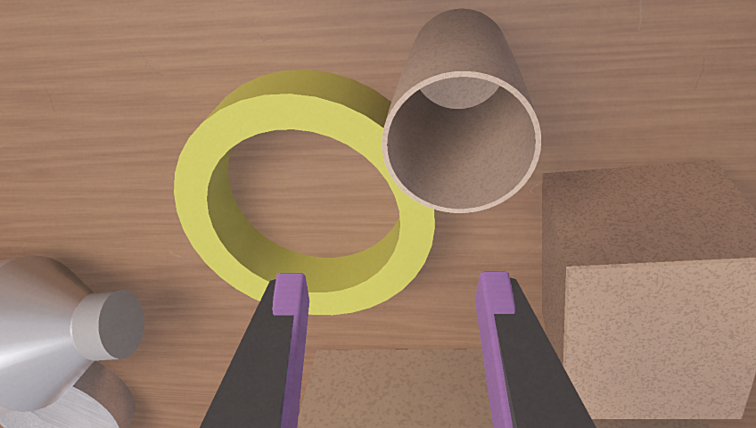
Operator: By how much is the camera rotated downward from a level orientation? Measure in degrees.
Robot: 55°
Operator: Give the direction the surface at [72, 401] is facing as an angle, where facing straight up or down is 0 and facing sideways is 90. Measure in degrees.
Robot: 0°
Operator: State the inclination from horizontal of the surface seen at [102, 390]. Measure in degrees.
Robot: 87°
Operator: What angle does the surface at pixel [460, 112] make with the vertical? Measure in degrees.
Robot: 5°
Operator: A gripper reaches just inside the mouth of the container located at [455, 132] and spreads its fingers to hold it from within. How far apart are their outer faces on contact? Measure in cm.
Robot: 3.7 cm
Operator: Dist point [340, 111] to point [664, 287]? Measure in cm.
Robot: 11.7 cm
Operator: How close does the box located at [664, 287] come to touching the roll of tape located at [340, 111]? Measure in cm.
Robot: 4.2 cm
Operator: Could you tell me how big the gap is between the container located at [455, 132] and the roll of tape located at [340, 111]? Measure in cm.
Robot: 1.1 cm
